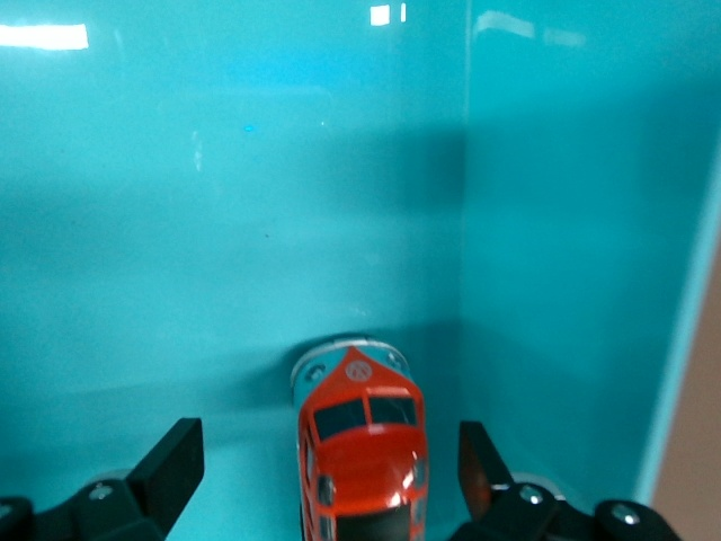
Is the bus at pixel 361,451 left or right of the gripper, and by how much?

10 millimetres to the right.

